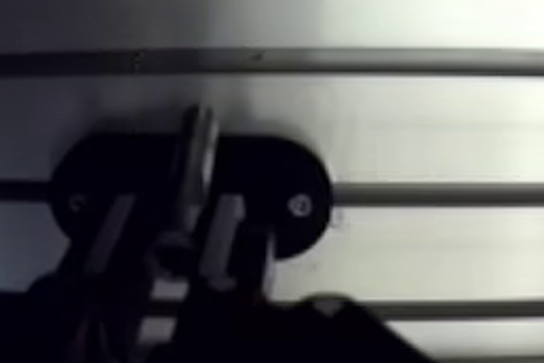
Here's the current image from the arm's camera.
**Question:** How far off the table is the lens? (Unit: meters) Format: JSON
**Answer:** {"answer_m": 0.27}

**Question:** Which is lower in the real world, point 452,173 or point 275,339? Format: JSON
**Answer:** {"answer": "point 452,173"}

